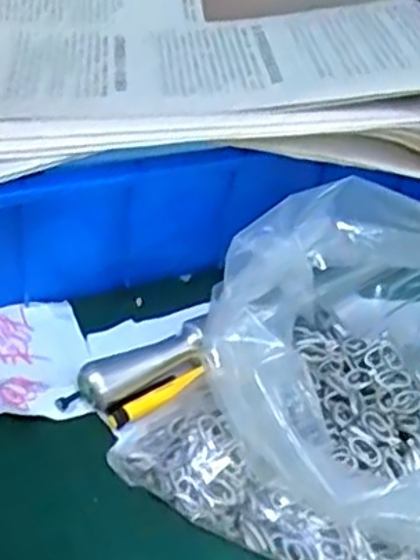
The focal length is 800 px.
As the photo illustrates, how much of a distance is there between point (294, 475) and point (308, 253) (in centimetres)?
10.6

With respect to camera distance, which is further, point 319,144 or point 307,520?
point 319,144

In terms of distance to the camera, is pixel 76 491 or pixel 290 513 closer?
pixel 290 513

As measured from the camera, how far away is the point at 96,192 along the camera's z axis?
375 millimetres

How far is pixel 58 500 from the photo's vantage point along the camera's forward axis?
38.3cm

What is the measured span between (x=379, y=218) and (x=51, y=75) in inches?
6.88

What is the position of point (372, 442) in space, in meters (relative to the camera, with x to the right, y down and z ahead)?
(0.068, 0.069, 0.343)

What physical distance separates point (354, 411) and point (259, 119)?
0.455 feet

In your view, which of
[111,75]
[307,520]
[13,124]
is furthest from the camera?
[111,75]

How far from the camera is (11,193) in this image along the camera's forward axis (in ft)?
1.165

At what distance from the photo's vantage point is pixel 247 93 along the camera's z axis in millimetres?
380

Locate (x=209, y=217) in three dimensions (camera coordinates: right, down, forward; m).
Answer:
(0.000, -0.033, 0.421)

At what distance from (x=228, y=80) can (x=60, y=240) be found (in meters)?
0.115

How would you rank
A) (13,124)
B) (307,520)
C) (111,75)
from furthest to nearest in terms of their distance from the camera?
(111,75)
(13,124)
(307,520)

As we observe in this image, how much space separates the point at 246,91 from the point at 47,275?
0.448 ft

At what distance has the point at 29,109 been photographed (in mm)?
367

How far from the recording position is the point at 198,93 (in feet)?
1.260

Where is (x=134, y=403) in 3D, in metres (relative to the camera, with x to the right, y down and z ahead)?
(-0.035, 0.057, 0.370)

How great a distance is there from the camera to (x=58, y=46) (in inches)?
16.55

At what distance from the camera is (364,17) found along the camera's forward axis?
433mm

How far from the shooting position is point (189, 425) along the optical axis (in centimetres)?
35.2

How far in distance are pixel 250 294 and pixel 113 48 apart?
0.158m
